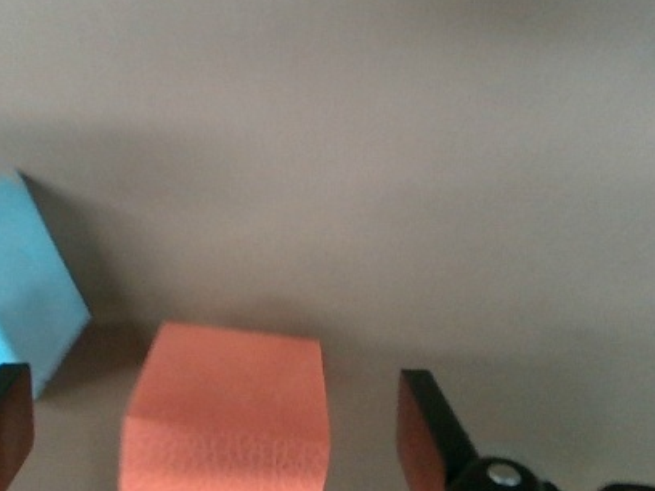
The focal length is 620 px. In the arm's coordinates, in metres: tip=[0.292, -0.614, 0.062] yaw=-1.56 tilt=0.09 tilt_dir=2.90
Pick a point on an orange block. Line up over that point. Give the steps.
Orange block: pixel (227, 430)
Going straight down, the gripper lands at: (231, 302)
Gap right in the image ≈ 0.002 m
Gap up in the image ≈ -0.012 m
Image right, in the arm's axes = (cos(yaw), sin(yaw)) = (cos(-1.56), sin(-1.56)) = (0.011, -1.000)
Image up, in the arm's axes = (-sin(yaw), cos(yaw)) = (1.000, 0.011)
Move = gap right × image right + gap up × image up = 0.002 × (0.011, -1.000) + (-0.012) × (1.000, 0.011) = (-0.012, -0.002) m
Goal = tip + move = (0.292, -0.614) + (-0.012, -0.002) = (0.280, -0.616) m
Length of the move = √((-0.012)² + (-0.002)²) = 0.012 m
Lined up to begin with (within 0.02 m)? 0.012 < 0.02, so yes
